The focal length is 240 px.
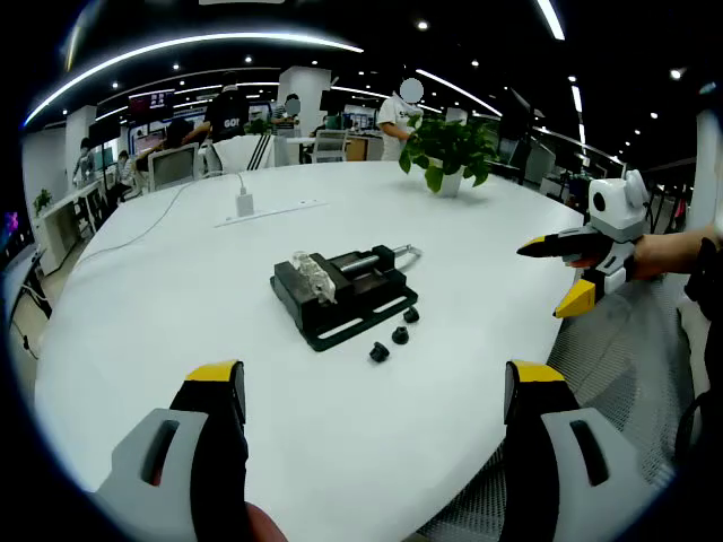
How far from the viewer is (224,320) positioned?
23.4cm

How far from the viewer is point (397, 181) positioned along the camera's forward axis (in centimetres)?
91.8

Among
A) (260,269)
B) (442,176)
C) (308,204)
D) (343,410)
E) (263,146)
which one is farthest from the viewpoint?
(263,146)

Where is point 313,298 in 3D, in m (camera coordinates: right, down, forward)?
(-0.055, 0.034, 0.223)

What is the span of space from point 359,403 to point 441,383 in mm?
80

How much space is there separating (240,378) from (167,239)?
47.4cm

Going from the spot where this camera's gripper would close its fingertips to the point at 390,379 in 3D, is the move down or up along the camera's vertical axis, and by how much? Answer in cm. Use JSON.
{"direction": "down", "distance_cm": 4.9}

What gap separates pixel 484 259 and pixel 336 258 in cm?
27.8

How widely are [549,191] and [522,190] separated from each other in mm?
3555

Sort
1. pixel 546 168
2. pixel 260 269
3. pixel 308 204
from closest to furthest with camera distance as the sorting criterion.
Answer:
pixel 260 269 → pixel 308 204 → pixel 546 168

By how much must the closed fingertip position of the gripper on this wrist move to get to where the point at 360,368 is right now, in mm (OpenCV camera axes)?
(-13, 41, 95)

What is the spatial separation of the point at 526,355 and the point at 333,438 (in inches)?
9.21

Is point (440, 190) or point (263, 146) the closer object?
point (440, 190)

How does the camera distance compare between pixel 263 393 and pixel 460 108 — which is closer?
pixel 263 393

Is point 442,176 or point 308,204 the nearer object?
point 308,204

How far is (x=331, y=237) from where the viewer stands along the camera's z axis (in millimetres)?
434

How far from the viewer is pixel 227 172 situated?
0.91m

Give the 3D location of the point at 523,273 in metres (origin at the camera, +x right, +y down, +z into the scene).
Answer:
(0.292, 0.020, 0.392)

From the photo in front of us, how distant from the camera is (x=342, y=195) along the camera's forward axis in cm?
66.8

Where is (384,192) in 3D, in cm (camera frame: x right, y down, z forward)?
(4.3, -22.6, 74.0)

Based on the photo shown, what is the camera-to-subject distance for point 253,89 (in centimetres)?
429.0

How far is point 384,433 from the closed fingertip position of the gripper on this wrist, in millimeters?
88

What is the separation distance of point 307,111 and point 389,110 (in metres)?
4.25

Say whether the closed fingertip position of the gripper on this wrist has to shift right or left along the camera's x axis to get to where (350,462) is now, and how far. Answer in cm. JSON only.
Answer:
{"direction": "left", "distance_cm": 1.9}

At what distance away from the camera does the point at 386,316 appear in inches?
10.64

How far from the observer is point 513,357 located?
0.744ft

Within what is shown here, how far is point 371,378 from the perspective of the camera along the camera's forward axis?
0.662 ft
